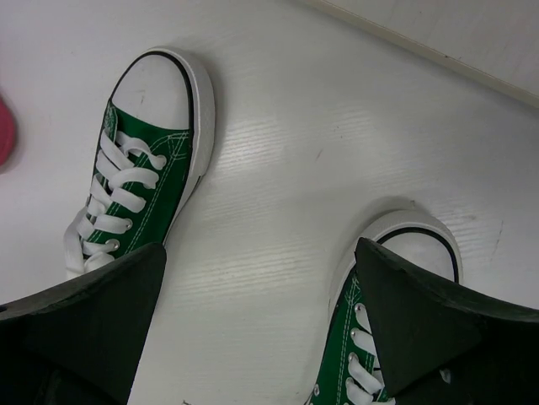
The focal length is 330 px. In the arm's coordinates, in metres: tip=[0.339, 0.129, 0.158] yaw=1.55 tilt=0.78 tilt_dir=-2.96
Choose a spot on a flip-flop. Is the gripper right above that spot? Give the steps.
Flip-flop: at (6, 118)
Spot straight below the gripper: (297, 210)
Gap right in the image ≈ -0.266 m
Gap up in the image ≈ 0.083 m
Image right, in the arm's axes = (cos(yaw), sin(yaw)) = (cos(1.55), sin(1.55)) = (0.021, 1.000)
Image up, in the arm's axes = (-sin(yaw), cos(yaw)) = (-1.000, 0.021)
Move = gap right × image right + gap up × image up = -0.266 × (0.021, 1.000) + 0.083 × (-1.000, 0.021) = (-0.089, -0.264) m
New position = tip + move = (0.339, 0.129) + (-0.089, -0.264) = (0.250, -0.135) m
Distance to move = √((-0.089)² + (-0.264)²) = 0.279 m
Lined up (within 0.02 m)? 0.279 ≥ 0.02, so no
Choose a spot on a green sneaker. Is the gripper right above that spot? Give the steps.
Green sneaker: at (156, 139)
Spot straight below the gripper: (297, 210)
Gap right in the image ≈ -0.093 m
Gap up in the image ≈ 0.056 m
Image right, in the arm's axes = (cos(yaw), sin(yaw)) = (cos(1.55), sin(1.55)) = (0.021, 1.000)
Image up, in the arm's axes = (-sin(yaw), cos(yaw)) = (-1.000, 0.021)
Move = gap right × image right + gap up × image up = -0.093 × (0.021, 1.000) + 0.056 × (-1.000, 0.021) = (-0.058, -0.092) m
New position = tip + move = (0.339, 0.129) + (-0.058, -0.092) = (0.281, 0.037) m
Distance to move = √((-0.058)² + (-0.092)²) = 0.109 m
Lined up (within 0.02 m)? 0.109 ≥ 0.02, so no
